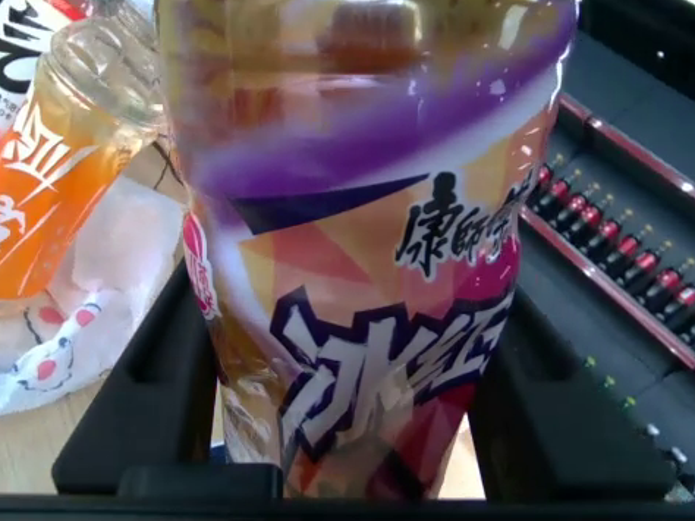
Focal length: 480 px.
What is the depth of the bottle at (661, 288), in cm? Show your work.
Real size ≈ 20.7 cm
Endpoints: (645, 306), (689, 259)
Size in pixels = √((689 - 645)² + (306 - 259)²) = 64 px
Depth = focal length × real size / size in pixels = 480 × 20.7 / 64 = 155.2 cm
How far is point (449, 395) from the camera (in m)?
0.08
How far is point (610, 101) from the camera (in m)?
1.92
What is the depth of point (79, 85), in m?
0.23
